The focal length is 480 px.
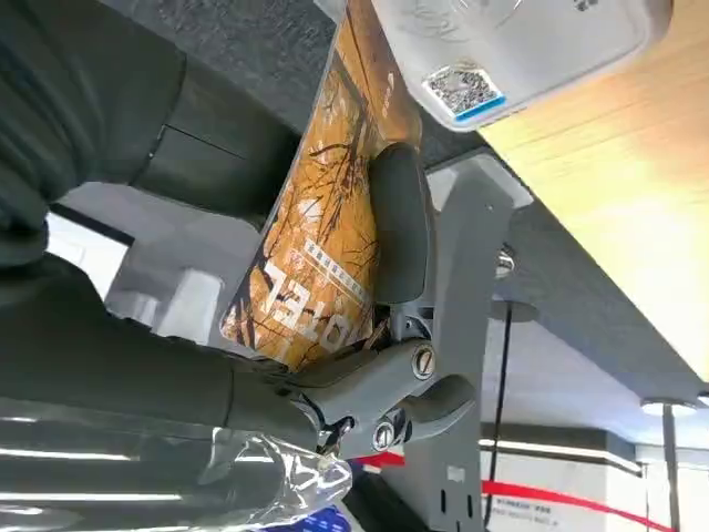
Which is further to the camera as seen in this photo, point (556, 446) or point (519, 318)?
point (556, 446)

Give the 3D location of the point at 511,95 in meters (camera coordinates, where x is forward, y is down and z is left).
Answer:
(0.168, -0.061, -0.056)

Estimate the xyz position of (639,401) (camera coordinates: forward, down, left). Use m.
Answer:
(3.585, 1.057, -2.221)

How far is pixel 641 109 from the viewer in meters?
0.199

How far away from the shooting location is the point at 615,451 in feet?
15.846

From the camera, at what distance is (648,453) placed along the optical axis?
5034 mm

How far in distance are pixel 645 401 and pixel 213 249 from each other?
332.6 cm

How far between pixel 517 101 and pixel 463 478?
44.78 inches

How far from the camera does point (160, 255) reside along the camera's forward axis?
108.71 inches

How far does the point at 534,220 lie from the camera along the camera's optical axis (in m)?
1.639

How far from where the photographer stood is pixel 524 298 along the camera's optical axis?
7.486 feet

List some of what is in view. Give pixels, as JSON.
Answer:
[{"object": "orange-brown printed card", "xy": [320, 210]}]

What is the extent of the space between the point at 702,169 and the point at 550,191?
7.2cm

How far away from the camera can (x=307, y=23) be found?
3.664 ft

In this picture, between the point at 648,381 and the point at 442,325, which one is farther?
the point at 648,381

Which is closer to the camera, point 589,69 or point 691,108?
point 589,69

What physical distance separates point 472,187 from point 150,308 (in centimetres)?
295.7

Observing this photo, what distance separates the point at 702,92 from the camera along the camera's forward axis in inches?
7.29
